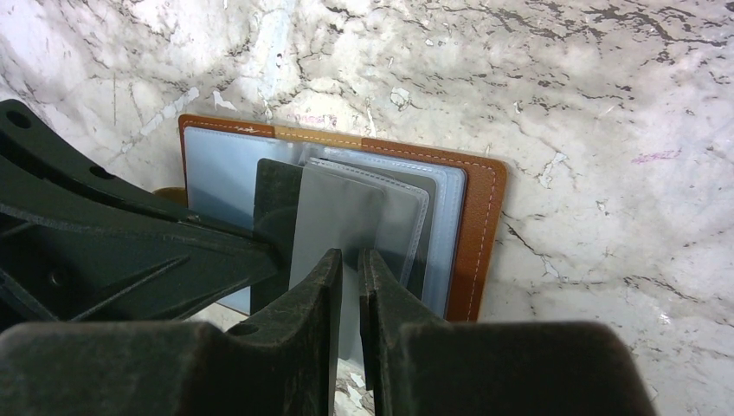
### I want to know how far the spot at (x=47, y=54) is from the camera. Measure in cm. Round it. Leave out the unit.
26

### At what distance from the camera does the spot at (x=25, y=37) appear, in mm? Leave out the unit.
273

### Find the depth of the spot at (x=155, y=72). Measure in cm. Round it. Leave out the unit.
21

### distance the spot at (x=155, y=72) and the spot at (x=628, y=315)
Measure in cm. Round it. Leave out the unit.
25

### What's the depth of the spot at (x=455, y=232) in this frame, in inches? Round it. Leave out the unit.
5

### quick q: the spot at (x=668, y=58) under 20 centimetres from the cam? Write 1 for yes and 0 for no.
1

